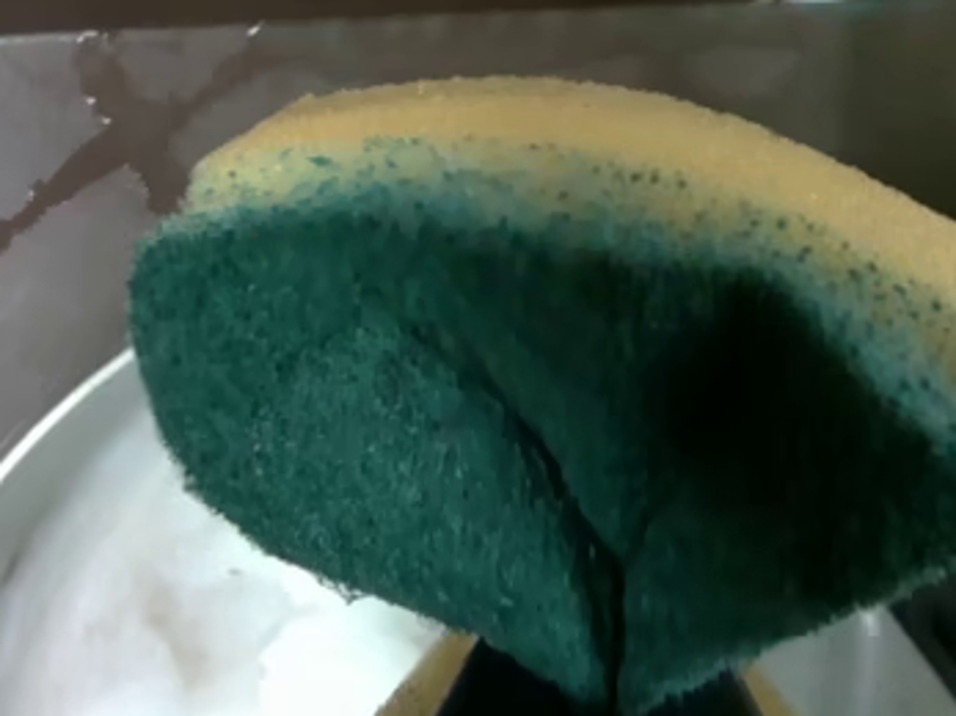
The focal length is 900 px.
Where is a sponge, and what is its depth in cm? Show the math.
Position in the image: (599, 378)
Opposite edges: (480, 632), (729, 119)
Size in pixels = sqrt((729 - 480)^2 + (632 - 119)^2) = 570 px
Physical size: about 4.6 cm
Depth = focal length * physical size / size in pixels = 900 * 4.6 / 570 = 7.3 cm
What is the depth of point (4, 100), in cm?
14.3
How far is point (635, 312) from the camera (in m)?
0.07
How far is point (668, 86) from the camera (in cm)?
17.2
